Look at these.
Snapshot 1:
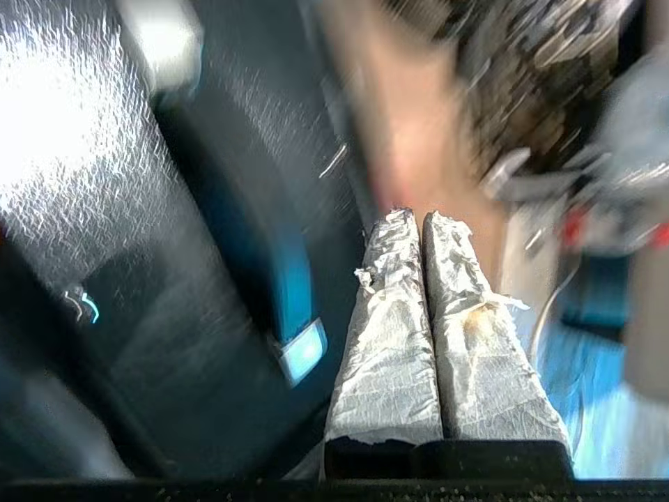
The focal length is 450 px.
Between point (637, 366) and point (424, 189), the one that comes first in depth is point (424, 189).
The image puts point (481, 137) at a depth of 604 mm.
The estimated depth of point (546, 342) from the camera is 812 mm.
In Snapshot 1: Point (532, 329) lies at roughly 769 mm from the camera.
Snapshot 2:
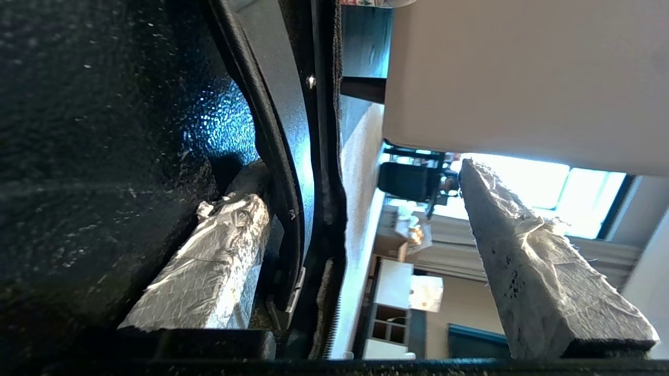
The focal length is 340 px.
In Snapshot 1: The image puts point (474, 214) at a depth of 611 mm.
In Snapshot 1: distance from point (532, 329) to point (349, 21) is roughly 601 mm
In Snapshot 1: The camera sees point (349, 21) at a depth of 439 mm.
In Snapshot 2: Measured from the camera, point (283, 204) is 145 mm away.
